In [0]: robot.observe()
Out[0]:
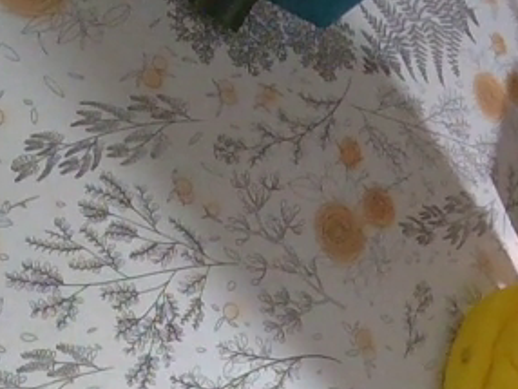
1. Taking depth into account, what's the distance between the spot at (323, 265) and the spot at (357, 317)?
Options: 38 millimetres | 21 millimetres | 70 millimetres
38 millimetres
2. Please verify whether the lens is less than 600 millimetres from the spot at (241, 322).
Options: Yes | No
Yes
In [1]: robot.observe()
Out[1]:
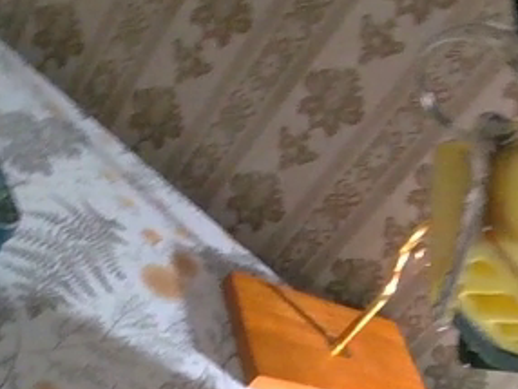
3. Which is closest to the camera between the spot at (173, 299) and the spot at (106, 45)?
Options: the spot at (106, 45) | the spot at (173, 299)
the spot at (173, 299)
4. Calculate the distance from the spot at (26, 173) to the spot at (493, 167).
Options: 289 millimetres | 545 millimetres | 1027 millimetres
545 millimetres
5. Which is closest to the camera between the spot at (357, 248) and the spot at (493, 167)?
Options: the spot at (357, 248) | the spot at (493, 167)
the spot at (493, 167)
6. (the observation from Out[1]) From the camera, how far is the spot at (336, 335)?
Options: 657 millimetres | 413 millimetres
657 millimetres
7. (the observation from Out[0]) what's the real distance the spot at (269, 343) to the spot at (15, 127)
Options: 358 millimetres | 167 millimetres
167 millimetres
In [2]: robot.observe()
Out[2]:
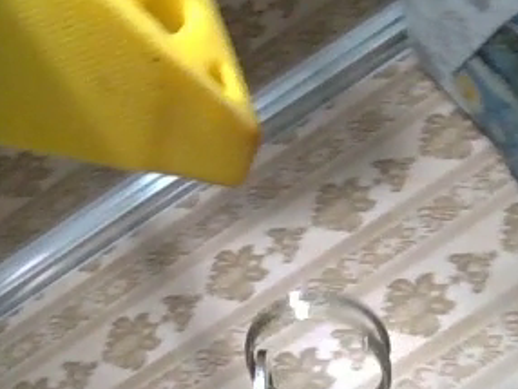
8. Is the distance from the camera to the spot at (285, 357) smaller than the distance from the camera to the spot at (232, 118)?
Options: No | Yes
No
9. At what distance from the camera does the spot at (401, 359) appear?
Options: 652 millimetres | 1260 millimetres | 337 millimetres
652 millimetres
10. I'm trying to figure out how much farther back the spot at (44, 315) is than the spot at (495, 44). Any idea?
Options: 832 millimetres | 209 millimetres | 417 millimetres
417 millimetres
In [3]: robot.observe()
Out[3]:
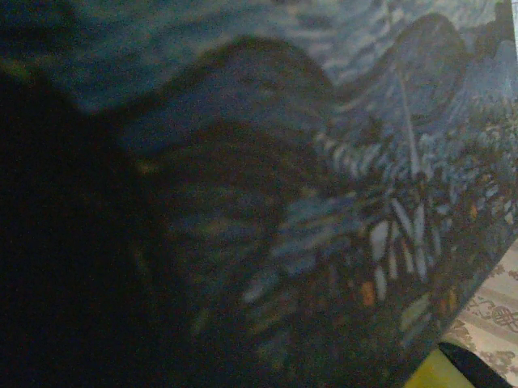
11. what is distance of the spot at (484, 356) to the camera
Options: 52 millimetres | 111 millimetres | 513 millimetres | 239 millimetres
513 millimetres
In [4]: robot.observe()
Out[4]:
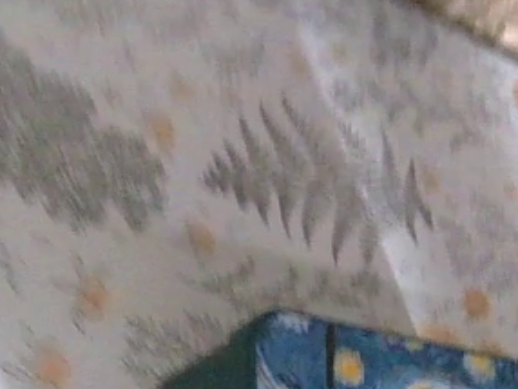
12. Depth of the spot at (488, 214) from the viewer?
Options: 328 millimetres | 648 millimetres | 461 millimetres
461 millimetres
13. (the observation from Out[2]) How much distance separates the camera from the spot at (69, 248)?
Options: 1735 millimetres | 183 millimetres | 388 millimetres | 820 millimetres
820 millimetres
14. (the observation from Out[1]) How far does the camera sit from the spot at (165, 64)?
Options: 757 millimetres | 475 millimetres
757 millimetres
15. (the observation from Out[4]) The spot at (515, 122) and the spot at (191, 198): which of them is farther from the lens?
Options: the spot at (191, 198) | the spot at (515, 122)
the spot at (515, 122)
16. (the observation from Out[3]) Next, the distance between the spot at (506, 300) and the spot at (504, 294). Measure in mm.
10 millimetres
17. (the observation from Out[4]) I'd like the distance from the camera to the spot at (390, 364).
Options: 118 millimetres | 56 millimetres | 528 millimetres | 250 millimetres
250 millimetres
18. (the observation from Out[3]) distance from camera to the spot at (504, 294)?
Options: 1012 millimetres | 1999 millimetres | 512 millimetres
512 millimetres
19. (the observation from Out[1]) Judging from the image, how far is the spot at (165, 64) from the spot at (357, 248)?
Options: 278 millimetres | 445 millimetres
278 millimetres
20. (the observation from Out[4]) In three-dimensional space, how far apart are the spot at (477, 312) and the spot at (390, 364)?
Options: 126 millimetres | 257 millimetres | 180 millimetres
180 millimetres
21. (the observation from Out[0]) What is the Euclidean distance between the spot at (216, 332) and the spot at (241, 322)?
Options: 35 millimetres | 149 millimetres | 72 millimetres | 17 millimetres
17 millimetres
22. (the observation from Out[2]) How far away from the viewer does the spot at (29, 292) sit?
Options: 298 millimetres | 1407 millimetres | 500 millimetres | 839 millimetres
839 millimetres
